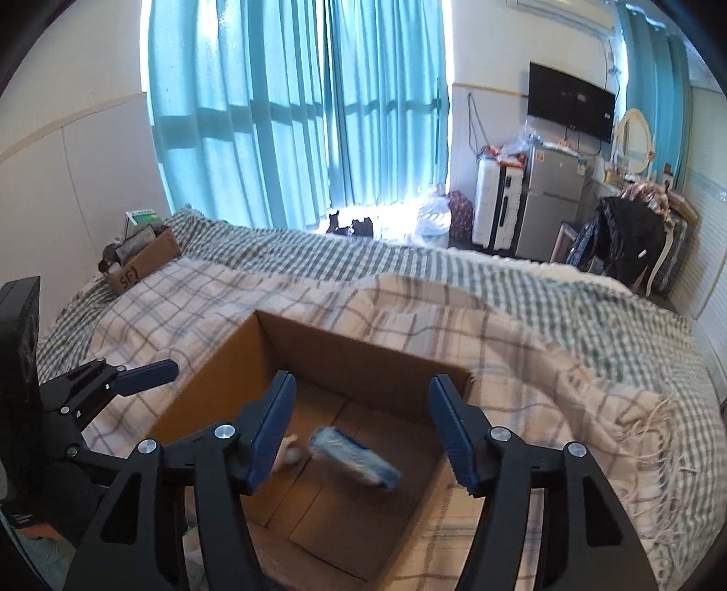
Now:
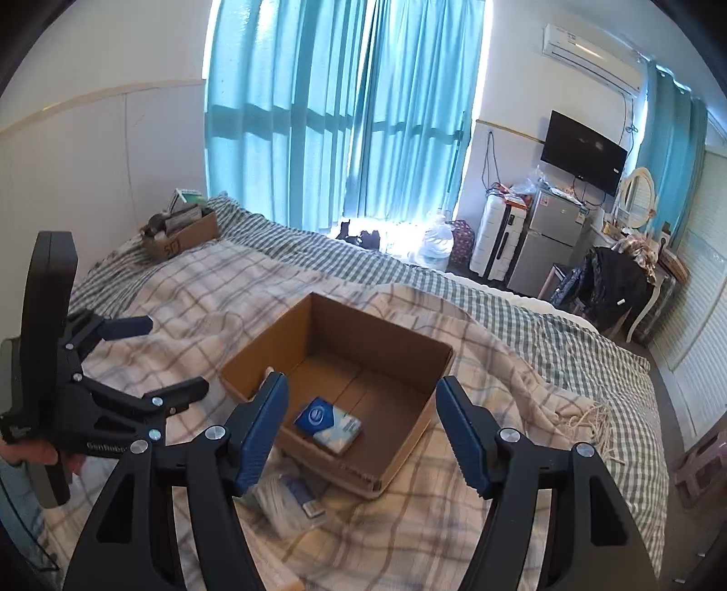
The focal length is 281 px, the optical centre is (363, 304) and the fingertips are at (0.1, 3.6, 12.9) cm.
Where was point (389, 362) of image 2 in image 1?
[377, 394]
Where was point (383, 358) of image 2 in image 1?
[367, 390]
